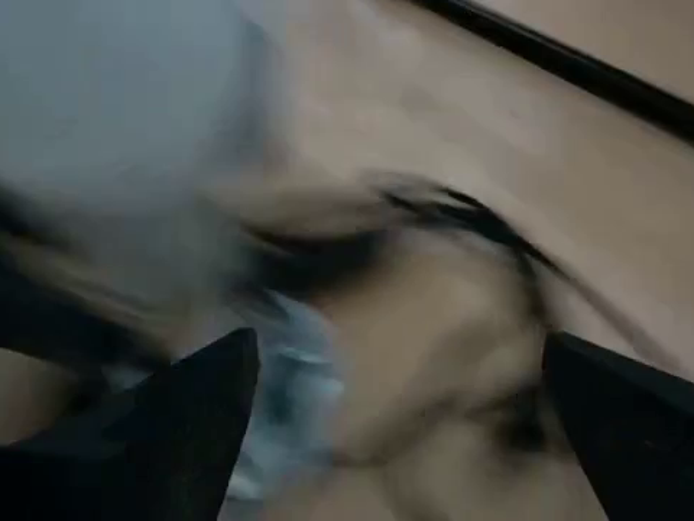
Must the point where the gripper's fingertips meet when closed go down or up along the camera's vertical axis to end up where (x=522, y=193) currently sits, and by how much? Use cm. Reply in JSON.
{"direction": "up", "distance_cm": 5.9}

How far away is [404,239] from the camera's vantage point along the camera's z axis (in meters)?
0.24

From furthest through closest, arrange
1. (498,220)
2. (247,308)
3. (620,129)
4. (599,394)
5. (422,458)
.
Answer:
1. (620,129)
2. (498,220)
3. (247,308)
4. (422,458)
5. (599,394)

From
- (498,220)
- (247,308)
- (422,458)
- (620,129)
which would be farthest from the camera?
(620,129)

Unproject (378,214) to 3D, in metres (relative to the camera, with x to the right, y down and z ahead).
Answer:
(0.017, -0.024, 0.253)

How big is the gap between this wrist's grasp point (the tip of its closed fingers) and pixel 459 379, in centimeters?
9.0

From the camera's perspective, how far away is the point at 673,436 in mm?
67

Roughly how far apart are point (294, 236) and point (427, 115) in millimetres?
156

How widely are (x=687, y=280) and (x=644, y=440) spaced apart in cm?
20.6

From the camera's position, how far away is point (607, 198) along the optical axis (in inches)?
10.95

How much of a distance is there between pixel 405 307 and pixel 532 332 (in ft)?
0.19

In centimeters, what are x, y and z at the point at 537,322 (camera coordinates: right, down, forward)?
(8.6, 2.8, 21.0)

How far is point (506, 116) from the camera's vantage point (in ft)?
1.11

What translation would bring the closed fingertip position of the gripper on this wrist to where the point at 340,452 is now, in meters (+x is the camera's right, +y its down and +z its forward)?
(-0.015, 0.048, 0.056)

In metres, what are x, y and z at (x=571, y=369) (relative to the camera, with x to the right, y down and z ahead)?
(0.046, 0.022, 0.094)

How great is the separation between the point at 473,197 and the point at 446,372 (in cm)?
11.8

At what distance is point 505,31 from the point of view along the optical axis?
1.415 ft

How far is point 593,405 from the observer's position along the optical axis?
0.09 m

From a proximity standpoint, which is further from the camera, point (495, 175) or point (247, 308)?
point (495, 175)

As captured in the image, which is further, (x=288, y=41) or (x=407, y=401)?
(x=288, y=41)

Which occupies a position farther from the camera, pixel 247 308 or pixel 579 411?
pixel 247 308

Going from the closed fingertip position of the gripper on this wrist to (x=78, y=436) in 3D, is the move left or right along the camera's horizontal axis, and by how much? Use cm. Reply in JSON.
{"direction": "left", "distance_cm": 4.7}

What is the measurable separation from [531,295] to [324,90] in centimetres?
21.5

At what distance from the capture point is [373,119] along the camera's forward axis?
322 millimetres

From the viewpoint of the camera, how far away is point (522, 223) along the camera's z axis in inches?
10.08

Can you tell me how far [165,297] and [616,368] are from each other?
0.18 meters

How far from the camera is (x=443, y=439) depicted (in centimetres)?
17.0
